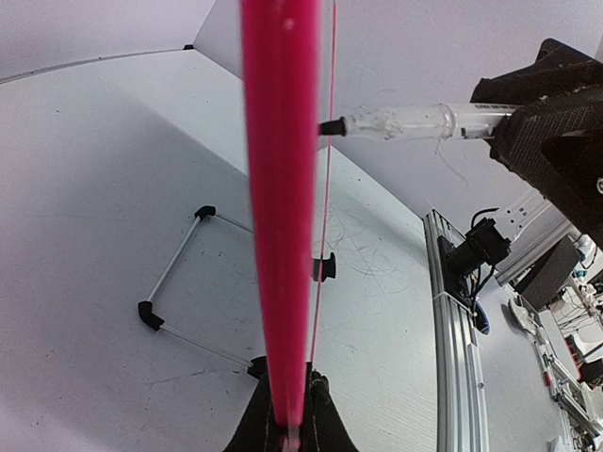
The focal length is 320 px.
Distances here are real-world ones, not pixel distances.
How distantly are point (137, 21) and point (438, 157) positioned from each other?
2.324 ft

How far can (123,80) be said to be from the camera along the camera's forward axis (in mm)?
432

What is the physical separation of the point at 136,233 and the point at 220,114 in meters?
0.318

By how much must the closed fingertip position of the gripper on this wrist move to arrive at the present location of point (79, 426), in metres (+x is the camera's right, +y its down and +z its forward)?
(-0.138, 0.081, 0.052)

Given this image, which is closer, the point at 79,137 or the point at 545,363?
the point at 79,137

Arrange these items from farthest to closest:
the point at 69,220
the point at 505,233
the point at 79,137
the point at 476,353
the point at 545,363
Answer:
the point at 545,363
the point at 505,233
the point at 476,353
the point at 79,137
the point at 69,220

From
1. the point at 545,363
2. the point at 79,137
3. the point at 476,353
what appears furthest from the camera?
the point at 545,363

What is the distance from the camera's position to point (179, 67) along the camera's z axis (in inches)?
22.52

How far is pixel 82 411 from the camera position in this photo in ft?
0.502

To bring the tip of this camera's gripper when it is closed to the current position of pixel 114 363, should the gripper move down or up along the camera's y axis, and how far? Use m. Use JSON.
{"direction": "down", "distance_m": 0.051}

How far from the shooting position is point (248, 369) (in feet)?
0.818

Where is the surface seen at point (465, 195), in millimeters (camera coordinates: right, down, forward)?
(424, -61, 711)

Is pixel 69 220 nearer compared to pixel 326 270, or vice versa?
pixel 69 220

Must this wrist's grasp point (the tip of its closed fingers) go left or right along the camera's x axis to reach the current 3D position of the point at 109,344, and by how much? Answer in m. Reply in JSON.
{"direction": "left", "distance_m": 0.135}

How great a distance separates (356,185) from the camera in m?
0.645

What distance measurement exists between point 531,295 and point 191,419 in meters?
1.330

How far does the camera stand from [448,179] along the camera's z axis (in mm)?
706

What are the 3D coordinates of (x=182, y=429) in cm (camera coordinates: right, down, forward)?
(-7.9, 14.8, 18.5)

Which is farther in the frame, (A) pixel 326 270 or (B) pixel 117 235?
(A) pixel 326 270

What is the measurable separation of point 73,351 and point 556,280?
5.093 feet

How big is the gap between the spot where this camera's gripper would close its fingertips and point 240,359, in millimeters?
179

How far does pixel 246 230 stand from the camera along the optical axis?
1.213ft

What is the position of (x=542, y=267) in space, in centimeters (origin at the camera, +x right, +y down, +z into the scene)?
(94.2, 18.1, 95.5)

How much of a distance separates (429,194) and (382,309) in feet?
1.417

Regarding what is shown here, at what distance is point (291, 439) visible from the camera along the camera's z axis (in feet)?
0.224

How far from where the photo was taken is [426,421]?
30.7 centimetres

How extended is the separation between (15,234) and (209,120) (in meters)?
0.359
